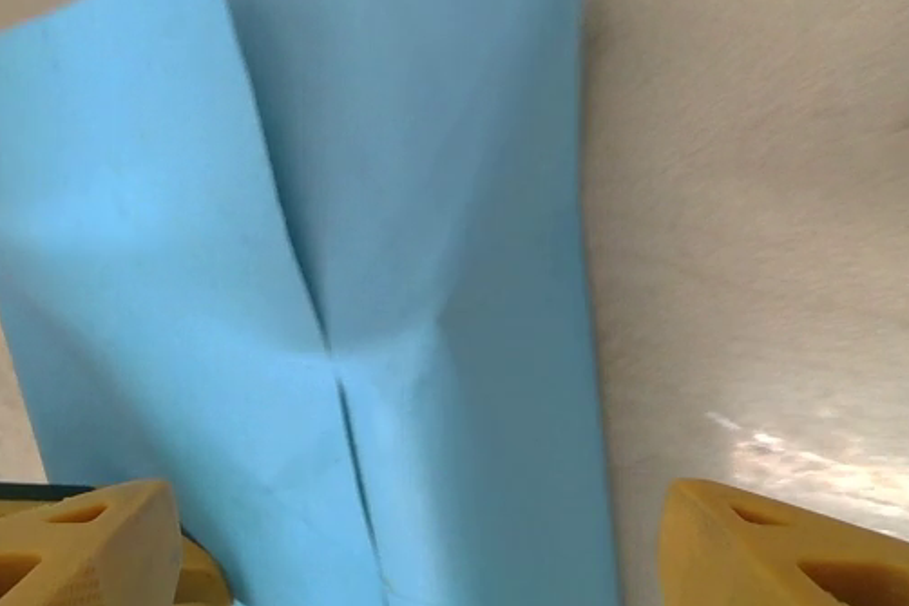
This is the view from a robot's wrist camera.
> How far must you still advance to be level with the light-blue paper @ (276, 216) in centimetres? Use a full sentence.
The remaining forward travel before the fingers are even with the light-blue paper is 2.7 cm.
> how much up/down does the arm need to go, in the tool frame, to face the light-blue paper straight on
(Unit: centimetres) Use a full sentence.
Aligning the fingers with the light-blue paper, as seen in the wrist camera, takes a vertical move of 3.1 cm up.
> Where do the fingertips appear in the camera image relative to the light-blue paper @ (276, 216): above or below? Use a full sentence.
The fingertips appear below the light-blue paper @ (276, 216) in the camera image.
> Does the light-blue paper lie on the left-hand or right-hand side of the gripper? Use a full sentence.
For alignment with the light-blue paper, the direction of travel is left.
